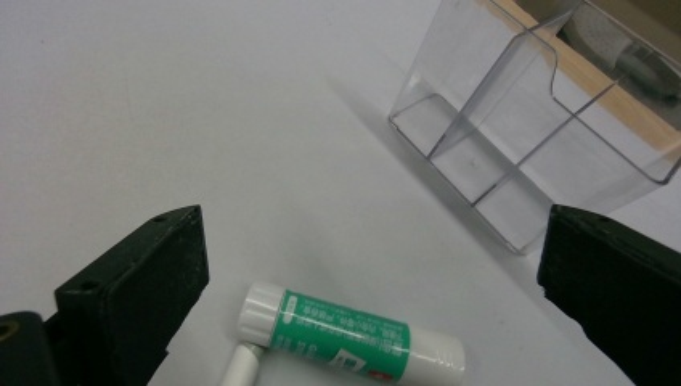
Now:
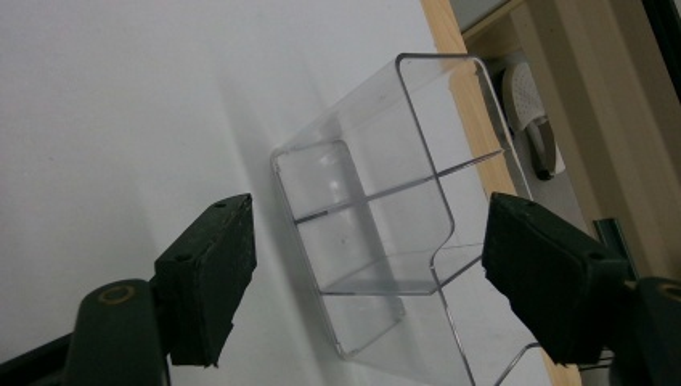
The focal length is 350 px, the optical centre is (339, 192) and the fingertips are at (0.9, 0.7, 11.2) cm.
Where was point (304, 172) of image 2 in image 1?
[417, 123]
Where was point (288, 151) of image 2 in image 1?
[399, 113]
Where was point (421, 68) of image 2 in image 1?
out of view
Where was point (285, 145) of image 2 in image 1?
[393, 109]
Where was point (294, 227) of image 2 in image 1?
[428, 164]
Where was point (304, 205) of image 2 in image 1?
[426, 144]
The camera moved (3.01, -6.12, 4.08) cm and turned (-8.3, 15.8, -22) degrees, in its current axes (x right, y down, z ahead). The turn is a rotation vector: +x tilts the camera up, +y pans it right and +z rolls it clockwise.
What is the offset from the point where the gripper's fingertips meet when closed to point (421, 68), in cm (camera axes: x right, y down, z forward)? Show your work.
Same point in image 1: out of view, so can't triangulate
Depth ~ 14.4 cm
Right of the camera = (x - centre x) * depth / focal length = (421 - 339) * 14.4 / 350 = 3.4 cm
Down from the camera = (y - centre y) * depth / focal length = (68 - 192) * 14.4 / 350 = -5.1 cm
From the fingertips = (right, down, depth) - fingertips = (3.4, -5.1, 14.4) - (0.9, 0.7, 11.2) = (2.5, -5.8, 3.2) cm
Between the fingers? no
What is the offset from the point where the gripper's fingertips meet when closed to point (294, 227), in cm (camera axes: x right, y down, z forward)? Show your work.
Same point in image 1: (428, 164)
Lens distortion: small
Without the rotation = (428, 164) rotated by (8.3, -15.8, 22) degrees = (346, 132)
Parallax in y = 132 - 227 = -95 px
Pixels from centre = 132 - 192 = -60 px
Depth = (focal length * move down - pixels from centre * move ahead) / parallax = (350 * (-6.12) - (-60) * 4.08) / (-95) = (-2142 - (-244.8)) / (-95) = -1897.2 / (-95) = 20.0 cm
Right of the camera = (x - centre x) * depth / focal length = (294 - 339) * 20.0 / 350 = -2.6 cm
Down from the camera = (y - centre y) * depth / focal length = (227 - 192) * 20.0 / 350 = 2.0 cm
From the fingertips = (right, down, depth) - fingertips = (-2.6, 2.0, 20.0) - (0.9, 0.7, 11.2) = (-3.5, 1.3, 8.8) cm
Between the fingers? no
